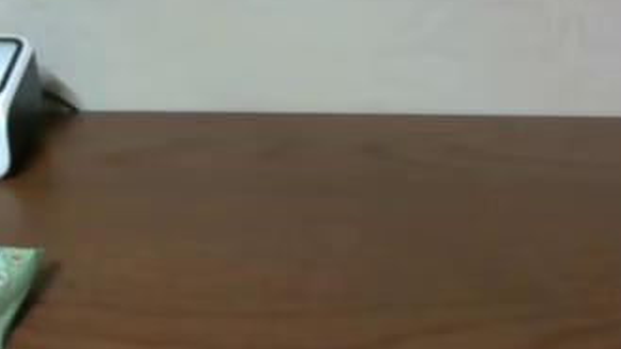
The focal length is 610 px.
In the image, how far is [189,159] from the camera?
505mm

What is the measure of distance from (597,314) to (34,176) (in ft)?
1.319

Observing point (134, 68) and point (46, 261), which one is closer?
point (46, 261)

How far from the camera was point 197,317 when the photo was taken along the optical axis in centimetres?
33.6

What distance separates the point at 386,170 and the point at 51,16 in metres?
0.330

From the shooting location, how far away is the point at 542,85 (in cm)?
60.2

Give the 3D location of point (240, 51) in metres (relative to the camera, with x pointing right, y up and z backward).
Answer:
(-0.066, 0.113, -0.566)

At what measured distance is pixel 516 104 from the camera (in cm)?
60.8

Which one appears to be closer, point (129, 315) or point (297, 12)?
point (129, 315)

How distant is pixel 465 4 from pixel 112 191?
13.49 inches

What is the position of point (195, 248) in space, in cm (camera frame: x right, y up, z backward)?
(-7.6, -4.8, -39.6)

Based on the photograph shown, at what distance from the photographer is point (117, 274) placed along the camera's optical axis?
36.6 cm

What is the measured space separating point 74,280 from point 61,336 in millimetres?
50

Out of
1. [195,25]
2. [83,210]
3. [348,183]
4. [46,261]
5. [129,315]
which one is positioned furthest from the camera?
[195,25]

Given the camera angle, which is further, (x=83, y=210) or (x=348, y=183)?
(x=348, y=183)

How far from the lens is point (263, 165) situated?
0.505m

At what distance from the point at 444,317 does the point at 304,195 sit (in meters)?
0.152

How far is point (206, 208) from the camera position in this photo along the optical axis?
440 mm

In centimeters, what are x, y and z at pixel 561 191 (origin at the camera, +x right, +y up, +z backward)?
(18.5, -1.4, -48.8)

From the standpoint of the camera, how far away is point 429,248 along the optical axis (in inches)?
16.21

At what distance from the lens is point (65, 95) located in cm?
57.4

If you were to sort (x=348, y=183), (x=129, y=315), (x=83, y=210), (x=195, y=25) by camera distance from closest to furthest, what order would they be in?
(x=129, y=315) < (x=83, y=210) < (x=348, y=183) < (x=195, y=25)

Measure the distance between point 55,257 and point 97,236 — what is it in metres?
0.032
